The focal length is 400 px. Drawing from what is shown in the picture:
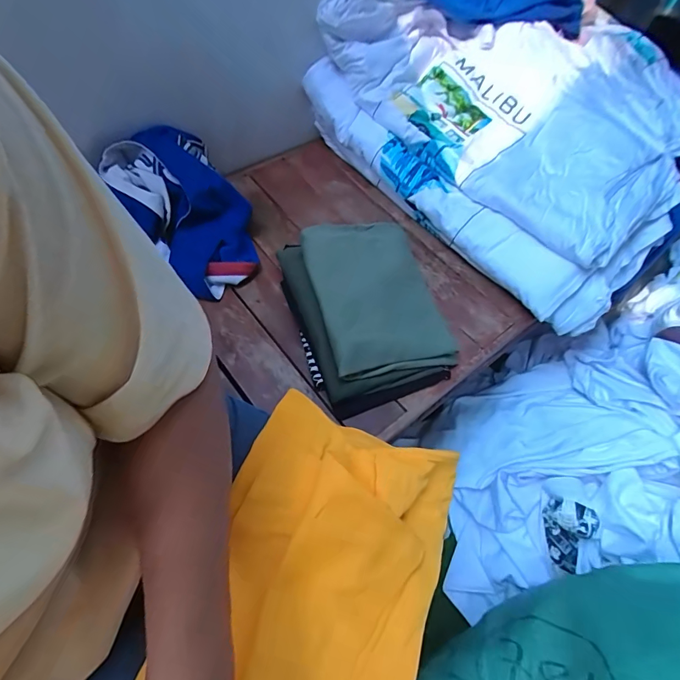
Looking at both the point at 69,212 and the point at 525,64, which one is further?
the point at 525,64

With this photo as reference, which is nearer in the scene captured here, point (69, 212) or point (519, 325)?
point (69, 212)

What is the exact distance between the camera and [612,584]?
522 mm

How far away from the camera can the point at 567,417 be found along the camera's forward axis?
0.75 m

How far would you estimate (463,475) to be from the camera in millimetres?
804

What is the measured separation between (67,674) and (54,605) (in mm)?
46

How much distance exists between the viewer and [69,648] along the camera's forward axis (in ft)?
0.74

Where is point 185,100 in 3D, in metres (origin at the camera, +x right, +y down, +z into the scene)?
(-0.374, -0.579, 0.976)

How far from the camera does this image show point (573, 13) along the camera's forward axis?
2.542ft

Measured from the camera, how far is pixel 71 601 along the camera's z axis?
0.23 m

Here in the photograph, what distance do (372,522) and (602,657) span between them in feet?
1.11

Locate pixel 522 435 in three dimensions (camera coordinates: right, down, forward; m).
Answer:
(0.356, 0.186, 0.785)

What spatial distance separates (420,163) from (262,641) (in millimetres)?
691

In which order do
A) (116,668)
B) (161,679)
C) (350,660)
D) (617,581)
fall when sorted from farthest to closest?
(617,581) > (350,660) > (116,668) > (161,679)

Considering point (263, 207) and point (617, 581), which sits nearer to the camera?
point (617, 581)

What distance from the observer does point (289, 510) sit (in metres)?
0.34

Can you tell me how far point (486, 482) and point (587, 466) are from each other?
0.18 metres

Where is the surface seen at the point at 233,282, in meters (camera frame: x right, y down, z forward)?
(-0.166, -0.091, 0.630)

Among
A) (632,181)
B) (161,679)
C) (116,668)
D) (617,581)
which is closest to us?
(161,679)

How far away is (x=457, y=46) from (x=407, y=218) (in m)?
0.32

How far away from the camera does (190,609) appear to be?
220mm

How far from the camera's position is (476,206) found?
25.85 inches

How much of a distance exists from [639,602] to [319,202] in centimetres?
73.7
